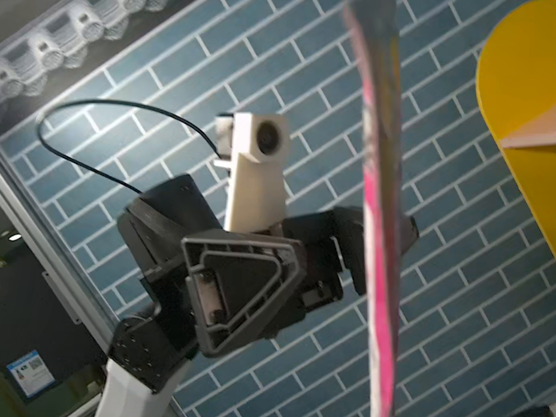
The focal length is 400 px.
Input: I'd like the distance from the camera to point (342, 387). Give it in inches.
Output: Around 28.0 in.
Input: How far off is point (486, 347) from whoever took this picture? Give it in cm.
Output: Around 65.6 cm.
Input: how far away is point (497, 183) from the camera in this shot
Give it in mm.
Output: Around 624 mm.
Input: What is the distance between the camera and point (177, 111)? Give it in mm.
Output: Around 692 mm.
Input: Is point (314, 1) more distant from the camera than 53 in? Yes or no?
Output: No.
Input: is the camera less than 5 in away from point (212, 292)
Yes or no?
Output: No.
